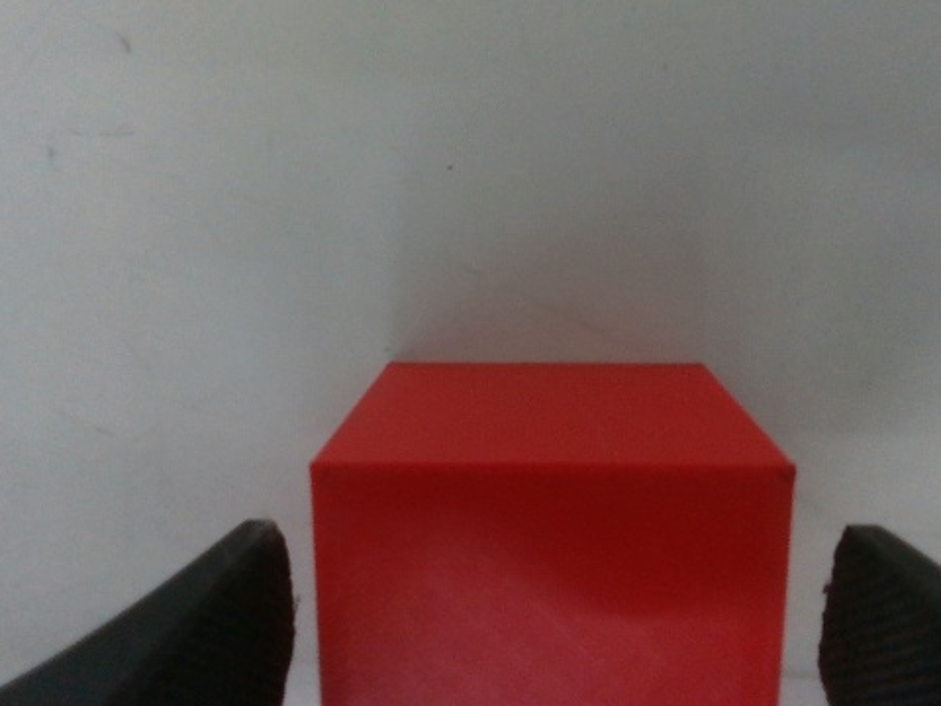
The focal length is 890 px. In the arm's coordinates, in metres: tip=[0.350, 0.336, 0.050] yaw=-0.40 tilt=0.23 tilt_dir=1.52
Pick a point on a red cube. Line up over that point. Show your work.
Red cube: pixel (553, 540)
Going straight down, the gripper lands at: (557, 587)
Offset right in the picture ~ 0.000 m
Offset up in the picture ~ 0.014 m
Picture right, in the arm's axes = (cos(yaw), sin(yaw)) = (cos(-0.40), sin(-0.40)) = (0.921, -0.389)
Picture up, in the arm's axes = (-sin(yaw), cos(yaw)) = (0.389, 0.921)
Move = offset right * picture right + offset up * picture up = 0.000 * (0.921, -0.389) + 0.014 * (0.389, 0.921) = (0.005, 0.013) m
New position = tip + move = (0.350, 0.336) + (0.005, 0.013) = (0.355, 0.349) m
Distance to move = sqrt(0.005**2 + 0.013**2) = 0.014 m
Lined up already (within 0.02 m)? 0.014 < 0.02, so yes
